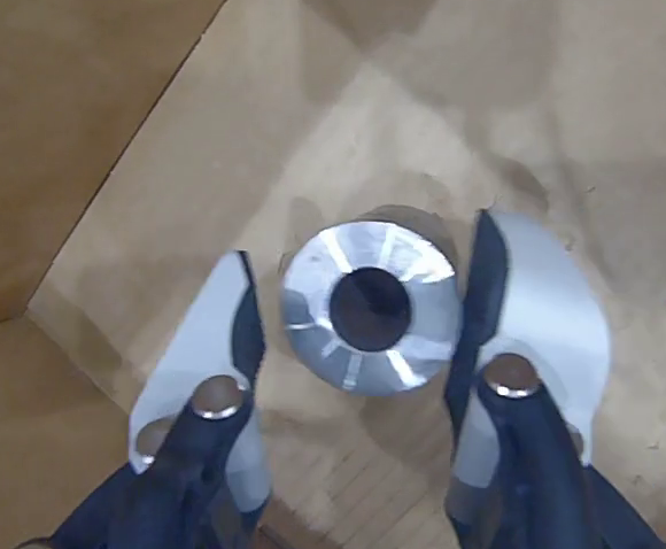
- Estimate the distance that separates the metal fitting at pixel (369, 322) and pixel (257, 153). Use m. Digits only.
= 0.072
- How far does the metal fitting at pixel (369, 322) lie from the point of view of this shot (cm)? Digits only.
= 12.1
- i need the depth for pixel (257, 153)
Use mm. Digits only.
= 167
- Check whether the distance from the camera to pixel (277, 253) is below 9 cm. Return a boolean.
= false
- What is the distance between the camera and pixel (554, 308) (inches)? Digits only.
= 3.6
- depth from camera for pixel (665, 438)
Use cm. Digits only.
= 15.7
